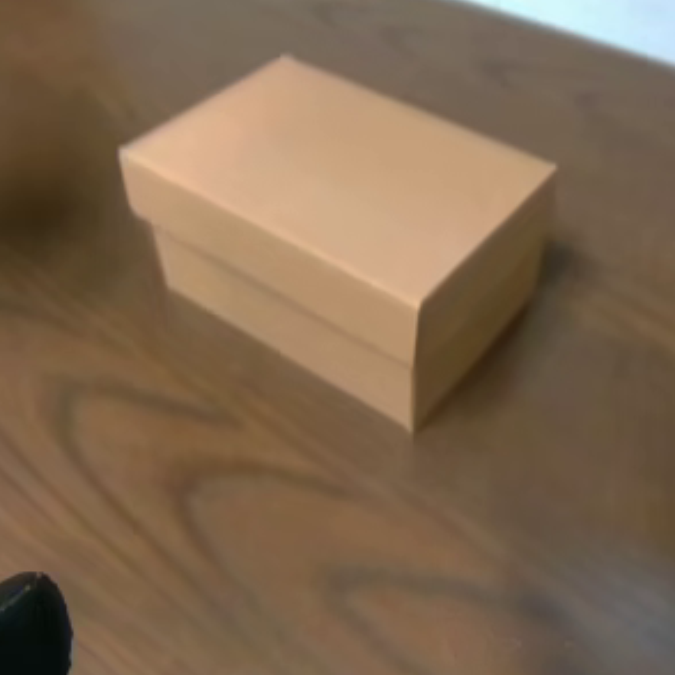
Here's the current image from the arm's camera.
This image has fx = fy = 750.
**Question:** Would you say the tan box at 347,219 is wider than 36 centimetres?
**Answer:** no

